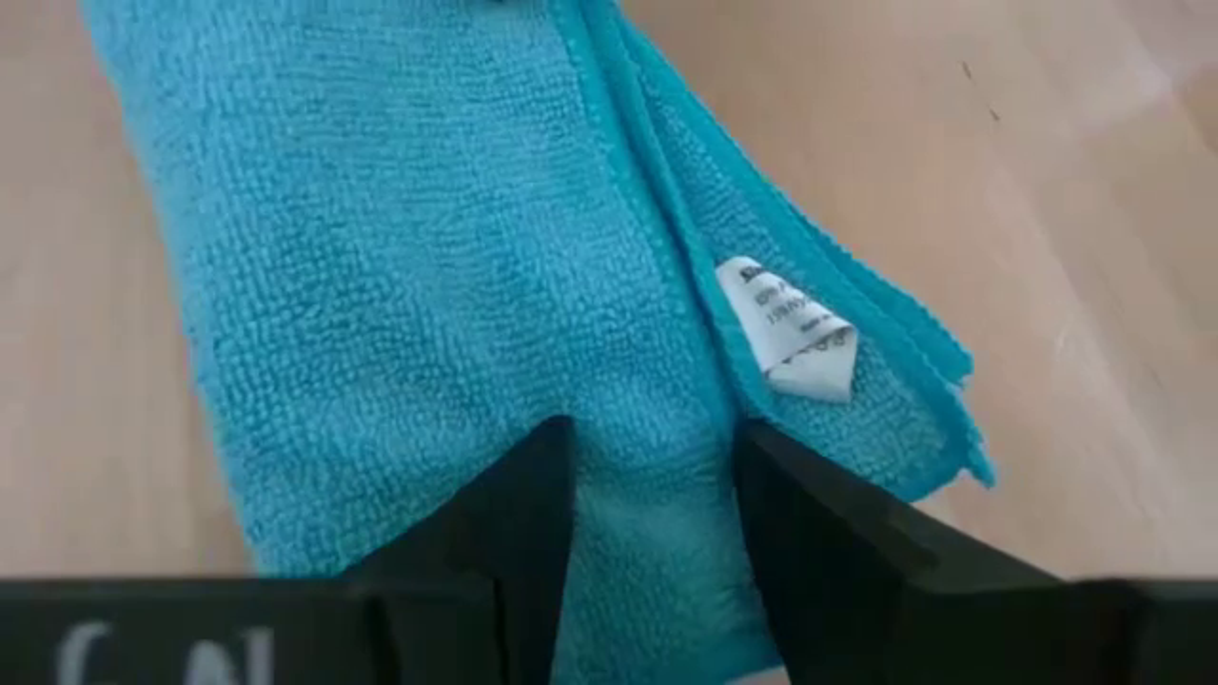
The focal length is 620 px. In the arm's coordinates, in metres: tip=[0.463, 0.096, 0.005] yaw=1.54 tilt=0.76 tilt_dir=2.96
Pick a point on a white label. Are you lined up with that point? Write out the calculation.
White label: at (790, 333)
Spot straight below the gripper: (671, 449)
Gap right in the image: about 0.020 m
Gap up in the image: about 0.020 m
Image right, in the arm's axes = (cos(yaw), sin(yaw)) = (cos(1.54), sin(1.54)) = (0.031, 1.000)
Image up, in the arm's axes = (-sin(yaw), cos(yaw)) = (-1.000, 0.031)
Move = gap right * image right + gap up * image up = 0.020 * (0.031, 1.000) + 0.020 * (-1.000, 0.031) = (-0.019, 0.021) m
Target = tip + move = (0.463, 0.096) + (-0.019, 0.021) = (0.444, 0.117) m
Length of the move = sqrt((-0.019)^2 + 0.021^2) = 0.028 m
Lined up (within 0.02 m)? 0.028 >= 0.02, so no
